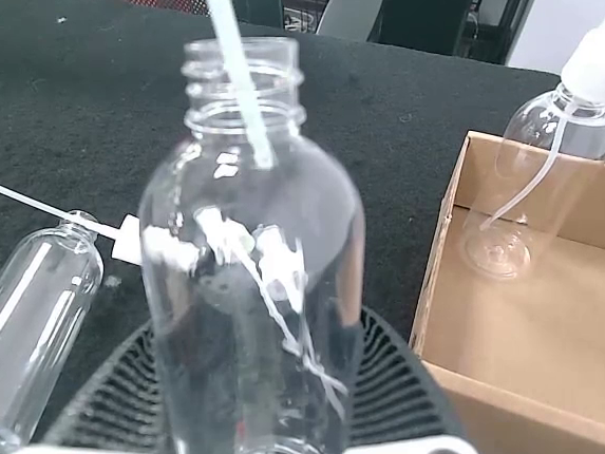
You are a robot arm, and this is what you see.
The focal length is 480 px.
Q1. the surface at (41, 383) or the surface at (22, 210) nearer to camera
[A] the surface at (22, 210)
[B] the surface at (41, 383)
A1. [B]

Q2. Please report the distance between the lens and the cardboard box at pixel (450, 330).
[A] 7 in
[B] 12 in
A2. [B]

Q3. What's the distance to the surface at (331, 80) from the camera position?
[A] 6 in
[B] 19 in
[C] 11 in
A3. [B]

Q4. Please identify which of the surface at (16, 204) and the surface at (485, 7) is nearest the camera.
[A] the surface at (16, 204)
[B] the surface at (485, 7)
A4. [A]

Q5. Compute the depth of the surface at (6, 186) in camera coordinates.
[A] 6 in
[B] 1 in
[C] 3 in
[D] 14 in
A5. [D]

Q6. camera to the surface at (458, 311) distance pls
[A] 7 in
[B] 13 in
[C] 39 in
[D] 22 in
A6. [B]

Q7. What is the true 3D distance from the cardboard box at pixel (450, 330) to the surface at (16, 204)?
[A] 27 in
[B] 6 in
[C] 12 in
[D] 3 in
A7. [C]

